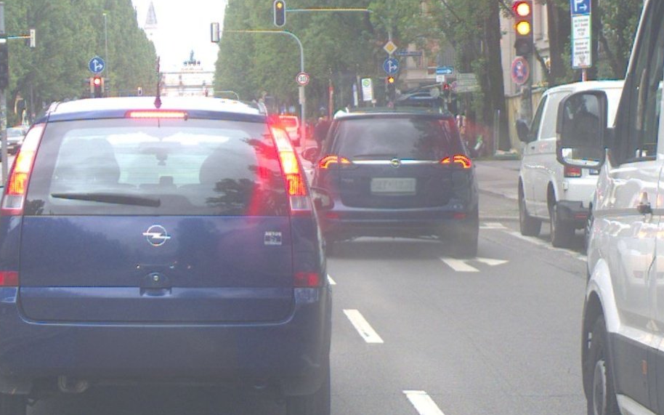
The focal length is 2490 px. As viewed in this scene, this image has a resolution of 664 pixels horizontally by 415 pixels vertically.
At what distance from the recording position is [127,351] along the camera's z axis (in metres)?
11.3

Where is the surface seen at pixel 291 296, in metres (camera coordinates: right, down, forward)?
(-0.19, 0.40, 11.44)

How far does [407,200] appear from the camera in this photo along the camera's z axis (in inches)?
1051

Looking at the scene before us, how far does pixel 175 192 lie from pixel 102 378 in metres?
1.04

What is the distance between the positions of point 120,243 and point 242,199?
69 centimetres

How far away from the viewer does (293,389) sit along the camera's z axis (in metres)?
11.9

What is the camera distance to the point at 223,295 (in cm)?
1138

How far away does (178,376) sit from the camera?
446 inches

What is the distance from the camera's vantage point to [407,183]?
26.8 m

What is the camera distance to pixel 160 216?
11411mm

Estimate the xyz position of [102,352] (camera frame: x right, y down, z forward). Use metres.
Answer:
(-1.04, 0.66, 11.32)

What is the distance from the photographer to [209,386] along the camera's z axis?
1202 cm

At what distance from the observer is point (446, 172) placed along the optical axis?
1051 inches

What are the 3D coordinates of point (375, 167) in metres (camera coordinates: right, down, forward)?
(0.47, -0.42, 26.74)
